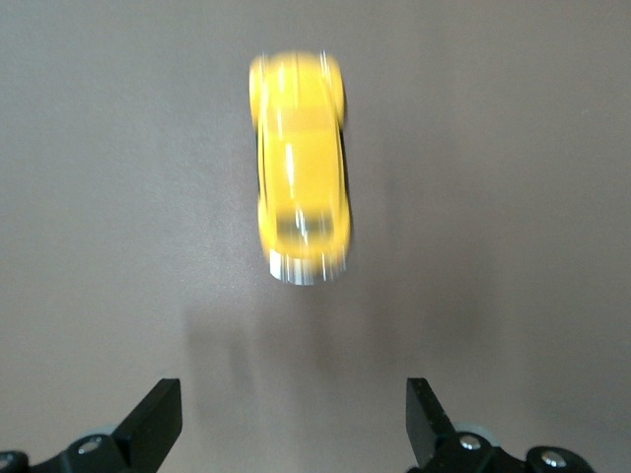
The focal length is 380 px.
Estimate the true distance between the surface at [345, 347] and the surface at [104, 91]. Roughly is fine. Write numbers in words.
One hundred eighty-nine millimetres

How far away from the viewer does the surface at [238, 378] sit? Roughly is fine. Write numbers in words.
Two hundred six millimetres

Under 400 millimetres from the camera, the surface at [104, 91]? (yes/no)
Yes

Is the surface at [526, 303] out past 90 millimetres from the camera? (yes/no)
Yes

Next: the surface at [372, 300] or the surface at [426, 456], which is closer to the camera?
The surface at [426, 456]

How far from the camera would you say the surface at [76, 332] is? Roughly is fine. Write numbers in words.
Two hundred two millimetres

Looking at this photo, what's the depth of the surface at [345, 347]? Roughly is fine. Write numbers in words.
Two hundred eight millimetres

